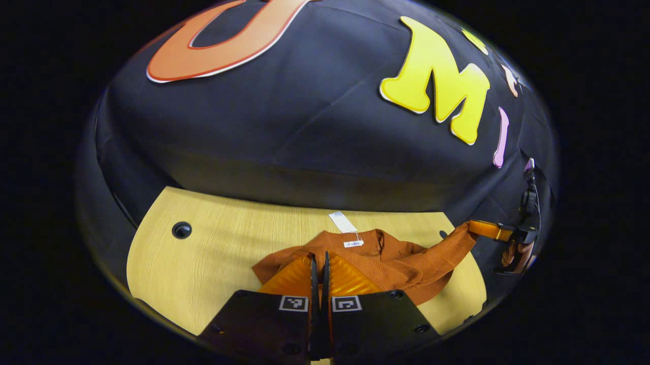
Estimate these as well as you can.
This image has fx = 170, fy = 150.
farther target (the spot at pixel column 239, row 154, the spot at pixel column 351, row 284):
the spot at pixel column 239, row 154
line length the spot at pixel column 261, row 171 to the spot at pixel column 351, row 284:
28 cm
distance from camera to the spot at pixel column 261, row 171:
30 cm
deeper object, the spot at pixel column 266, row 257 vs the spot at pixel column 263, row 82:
the spot at pixel column 266, row 257
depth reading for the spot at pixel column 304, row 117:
24 cm
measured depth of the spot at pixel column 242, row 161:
28 cm
